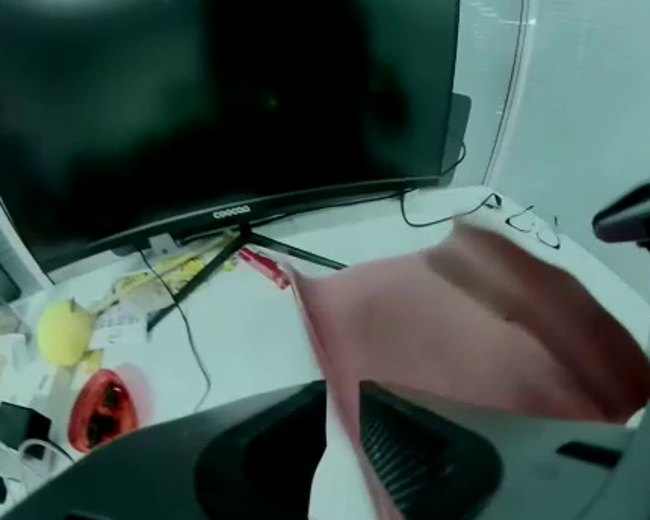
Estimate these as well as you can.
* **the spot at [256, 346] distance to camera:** 257 mm.
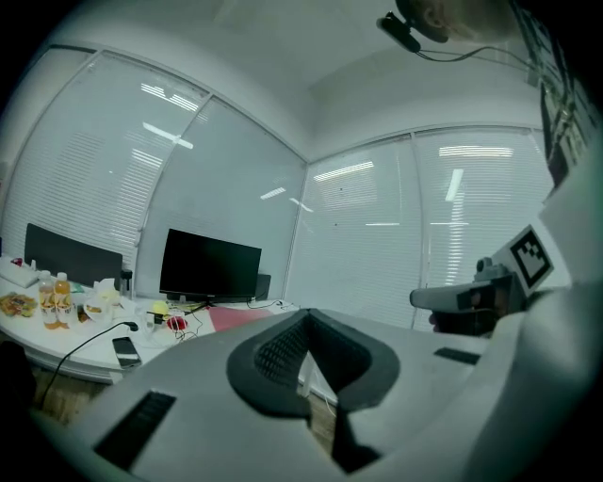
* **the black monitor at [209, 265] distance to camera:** 767 mm.
